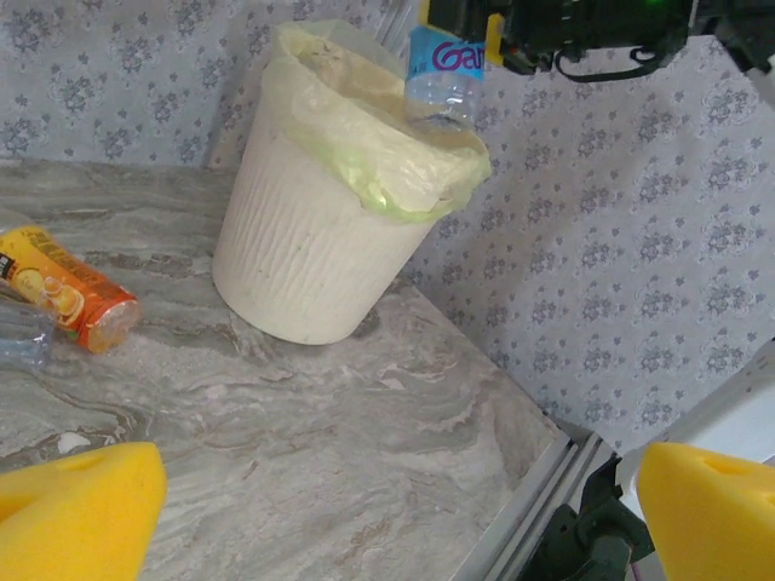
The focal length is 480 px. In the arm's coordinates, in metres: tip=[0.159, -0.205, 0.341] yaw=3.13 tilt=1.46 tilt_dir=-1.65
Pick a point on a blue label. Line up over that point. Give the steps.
Blue label: pixel (445, 61)
Going straight down, the gripper lands: below the image
Gap right in the image ≈ 0.026 m
Gap up in the image ≈ 0.406 m
Image right, in the arm's axes = (cos(yaw), sin(yaw)) = (cos(3.13), sin(3.13)) = (-1.000, 0.012)
Image up, in the arm's axes = (-sin(yaw), cos(yaw)) = (-0.012, -1.000)
Move = gap right × image right + gap up × image up = 0.026 × (-1.000, 0.012) + 0.406 × (-0.012, -1.000) = (-0.031, -0.406) m
New position = tip + move = (0.159, -0.205) + (-0.031, -0.406) = (0.128, -0.611) m
Length of the move = √((-0.031)² + (-0.406)²) = 0.407 m
Lined up already (within 0.02 m)? 0.407 ≥ 0.02, so no
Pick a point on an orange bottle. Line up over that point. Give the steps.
Orange bottle: pixel (61, 291)
Going straight down, the gripper lands: below the image
Gap right in the image ≈ -0.193 m
Gap up in the image ≈ 0.291 m
Image right, in the arm's axes = (cos(yaw), sin(yaw)) = (cos(3.13), sin(3.13)) = (-1.000, 0.012)
Image up, in the arm's axes = (-sin(yaw), cos(yaw)) = (-0.012, -1.000)
Move = gap right × image right + gap up × image up = -0.193 × (-1.000, 0.012) + 0.291 × (-0.012, -1.000) = (0.190, -0.293) m
New position = tip + move = (0.159, -0.205) + (0.190, -0.293) = (0.349, -0.498) m
Length of the move = √(0.190² + (-0.293)²) = 0.349 m
Lined up already (within 0.02 m)? 0.349 ≥ 0.02, so no
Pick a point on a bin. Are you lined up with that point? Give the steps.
Bin: pixel (315, 242)
Going straight down, the gripper lands: below the image
Gap right in the image ≈ -0.004 m
Gap up in the image ≈ 0.387 m
Image right, in the arm's axes = (cos(yaw), sin(yaw)) = (cos(3.13), sin(3.13)) = (-1.000, 0.012)
Image up, in the arm's axes = (-sin(yaw), cos(yaw)) = (-0.012, -1.000)
Move = gap right × image right + gap up × image up = -0.004 × (-1.000, 0.012) + 0.387 × (-0.012, -1.000) = (-0.001, -0.387) m
New position = tip + move = (0.159, -0.205) + (-0.001, -0.387) = (0.158, -0.592) m
Length of the move = √((-0.001)² + (-0.387)²) = 0.387 m
Lined up (within 0.02 m)? 0.387 ≥ 0.02, so no
